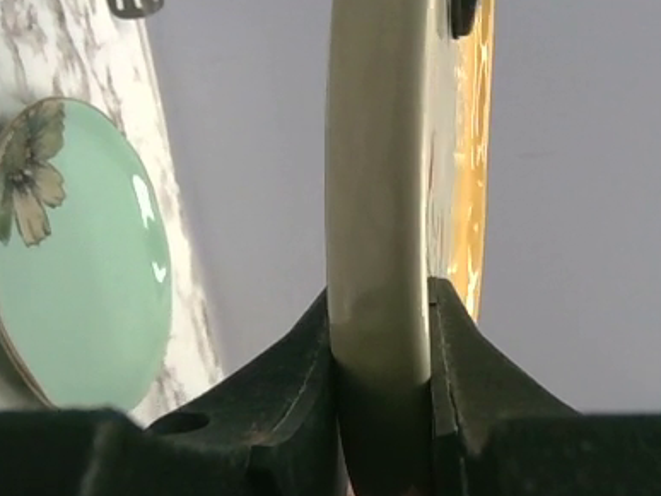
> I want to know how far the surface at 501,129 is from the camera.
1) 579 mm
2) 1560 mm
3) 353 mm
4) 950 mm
1
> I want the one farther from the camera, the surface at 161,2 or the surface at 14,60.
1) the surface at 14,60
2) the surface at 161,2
2
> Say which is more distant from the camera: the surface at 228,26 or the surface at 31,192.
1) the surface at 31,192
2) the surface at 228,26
2
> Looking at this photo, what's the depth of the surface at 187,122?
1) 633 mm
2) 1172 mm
1
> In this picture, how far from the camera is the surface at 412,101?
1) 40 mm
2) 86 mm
2
